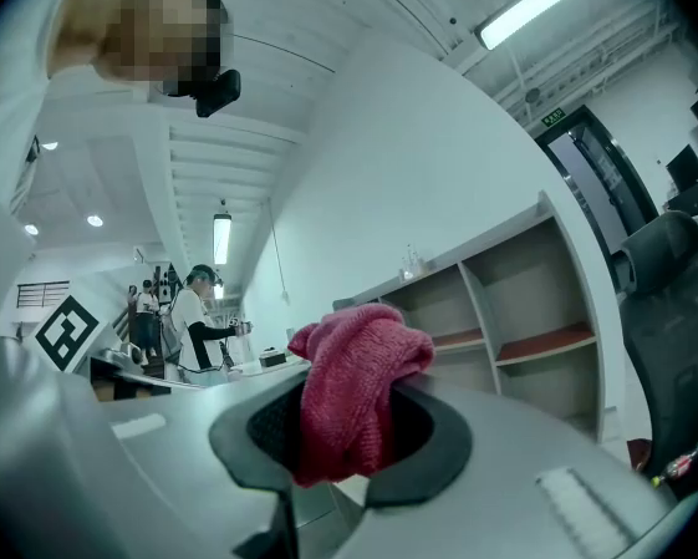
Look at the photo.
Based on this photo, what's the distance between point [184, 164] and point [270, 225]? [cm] 112.6 cm
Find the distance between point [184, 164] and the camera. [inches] 48.7 in
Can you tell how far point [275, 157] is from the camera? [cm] 162.3 cm
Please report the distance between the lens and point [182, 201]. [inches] 62.7 in
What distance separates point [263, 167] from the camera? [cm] 167.9 cm
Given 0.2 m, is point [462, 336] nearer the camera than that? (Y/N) N
